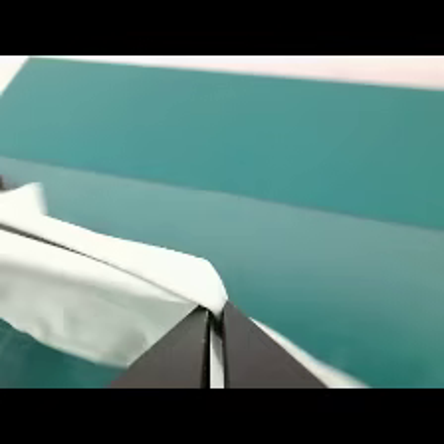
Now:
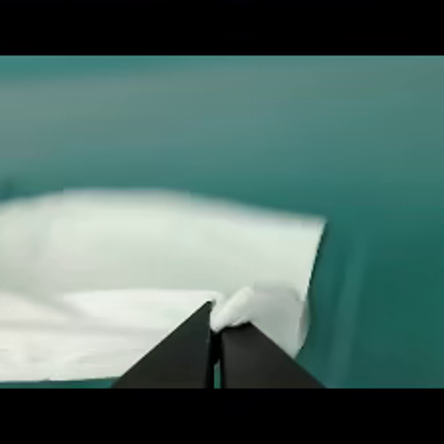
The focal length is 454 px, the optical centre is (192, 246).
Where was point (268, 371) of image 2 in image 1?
on the gripper
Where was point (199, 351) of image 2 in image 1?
on the gripper
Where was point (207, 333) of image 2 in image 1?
on the gripper
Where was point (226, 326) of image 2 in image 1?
on the gripper
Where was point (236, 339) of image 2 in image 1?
on the gripper
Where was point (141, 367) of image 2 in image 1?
on the gripper
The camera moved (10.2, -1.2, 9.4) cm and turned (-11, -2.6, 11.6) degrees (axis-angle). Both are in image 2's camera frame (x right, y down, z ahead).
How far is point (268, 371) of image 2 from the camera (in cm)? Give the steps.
Same point in image 1: it moves with the camera, so can't triangulate
Depth ≈ 11.0 cm
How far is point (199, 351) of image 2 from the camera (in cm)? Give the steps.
Same point in image 1: it moves with the camera, so can't triangulate
Depth ≈ 12.5 cm
